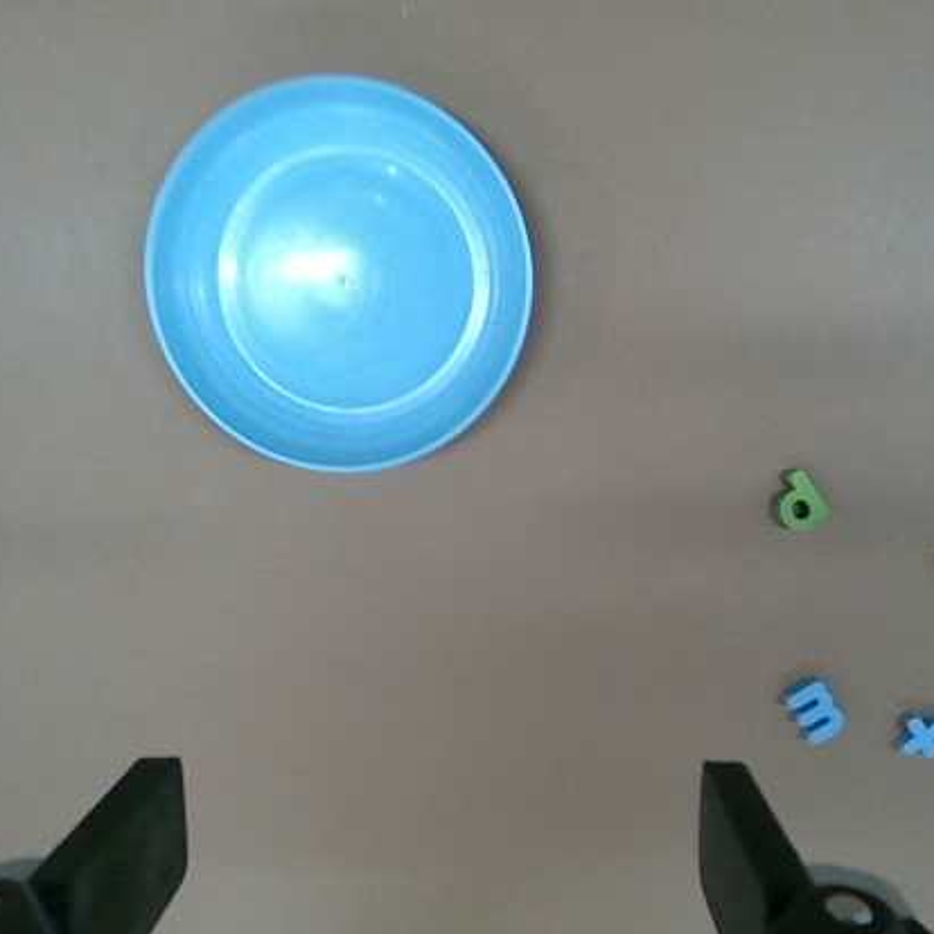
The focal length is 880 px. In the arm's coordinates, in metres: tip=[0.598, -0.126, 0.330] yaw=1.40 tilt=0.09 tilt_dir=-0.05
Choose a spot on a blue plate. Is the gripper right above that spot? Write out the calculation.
Blue plate: at (337, 260)
Spot straight below the gripper: (472, 486)
Gap right in the picture ≈ -0.069 m
Gap up in the picture ≈ 0.125 m
Picture right, in the arm's axes = (cos(yaw), sin(yaw)) = (cos(1.40), sin(1.40)) = (0.170, 0.985)
Picture up, in the arm's axes = (-sin(yaw), cos(yaw)) = (-0.985, 0.170)
Move = gap right × picture right + gap up × picture up = -0.069 × (0.170, 0.985) + 0.125 × (-0.985, 0.170) = (-0.135, -0.047) m
New position = tip + move = (0.598, -0.126) + (-0.135, -0.047) = (0.463, -0.173) m
Distance to move = √((-0.135)² + (-0.047)²) = 0.143 m
Lined up (within 0.02 m)? 0.143 ≥ 0.02, so no
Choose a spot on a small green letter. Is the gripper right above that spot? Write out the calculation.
Small green letter: at (802, 508)
Spot straight below the gripper: (472, 486)
Gap right in the picture ≈ 0.189 m
Gap up in the picture ≈ -0.016 m
Picture right, in the arm's axes = (cos(yaw), sin(yaw)) = (cos(1.40), sin(1.40)) = (0.170, 0.985)
Picture up, in the arm's axes = (-sin(yaw), cos(yaw)) = (-0.985, 0.170)
Move = gap right × picture right + gap up × picture up = 0.189 × (0.170, 0.985) + (-0.016) × (-0.985, 0.170) = (0.048, 0.183) m
New position = tip + move = (0.598, -0.126) + (0.048, 0.183) = (0.646, 0.057) m
Distance to move = √(0.048² + 0.183²) = 0.189 m
Lined up (within 0.02 m)? 0.189 ≥ 0.02, so no
